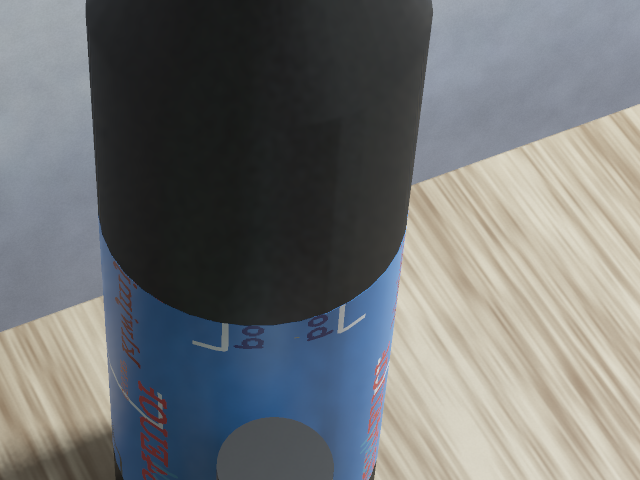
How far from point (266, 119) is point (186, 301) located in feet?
0.25

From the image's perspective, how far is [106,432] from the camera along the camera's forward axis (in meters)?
0.68

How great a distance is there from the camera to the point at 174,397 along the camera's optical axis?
1.799 ft

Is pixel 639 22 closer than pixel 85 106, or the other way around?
pixel 85 106

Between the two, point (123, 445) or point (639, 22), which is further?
point (639, 22)

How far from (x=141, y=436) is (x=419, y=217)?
204 millimetres

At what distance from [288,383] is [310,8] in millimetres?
131

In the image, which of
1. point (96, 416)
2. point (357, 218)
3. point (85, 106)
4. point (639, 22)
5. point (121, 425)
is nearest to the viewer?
point (357, 218)

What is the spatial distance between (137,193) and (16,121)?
0.25 m

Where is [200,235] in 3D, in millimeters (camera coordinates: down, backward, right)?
(-1, -488, -31)

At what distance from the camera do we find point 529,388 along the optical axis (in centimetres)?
69.6

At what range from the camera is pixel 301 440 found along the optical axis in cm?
49.2

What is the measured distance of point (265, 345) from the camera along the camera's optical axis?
0.52 m

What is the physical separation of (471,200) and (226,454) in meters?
0.29

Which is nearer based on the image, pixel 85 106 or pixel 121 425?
pixel 121 425

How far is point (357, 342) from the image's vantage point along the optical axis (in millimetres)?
540

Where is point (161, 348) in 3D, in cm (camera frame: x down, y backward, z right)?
(3.0, -53.4, -4.4)

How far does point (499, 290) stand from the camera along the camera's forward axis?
72.4 centimetres

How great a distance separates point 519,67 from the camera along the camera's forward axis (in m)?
0.86

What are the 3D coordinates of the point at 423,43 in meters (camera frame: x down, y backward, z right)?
(-0.049, -0.474, 0.026)

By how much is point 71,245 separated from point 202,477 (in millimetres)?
244

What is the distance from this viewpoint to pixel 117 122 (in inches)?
18.78

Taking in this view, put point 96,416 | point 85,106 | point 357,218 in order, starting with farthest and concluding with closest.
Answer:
point 85,106
point 96,416
point 357,218
